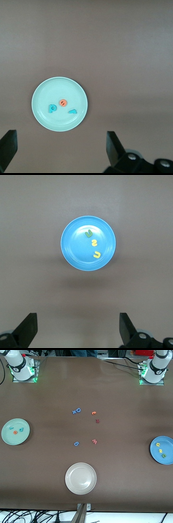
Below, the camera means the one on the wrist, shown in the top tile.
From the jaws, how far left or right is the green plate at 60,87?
33 mm left.
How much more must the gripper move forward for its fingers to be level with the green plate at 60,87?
390 mm.
